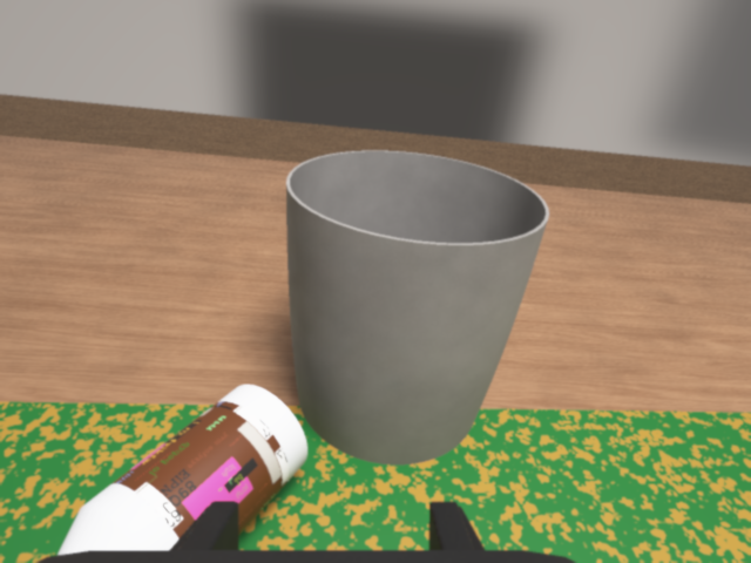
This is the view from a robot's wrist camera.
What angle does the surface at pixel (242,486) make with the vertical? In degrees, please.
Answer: 33
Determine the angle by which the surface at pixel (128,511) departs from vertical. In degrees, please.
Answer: 85
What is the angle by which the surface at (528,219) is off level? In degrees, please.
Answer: 90
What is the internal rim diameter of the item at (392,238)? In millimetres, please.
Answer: 136
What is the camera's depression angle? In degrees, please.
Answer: 30
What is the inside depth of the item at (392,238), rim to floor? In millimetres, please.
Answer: 144
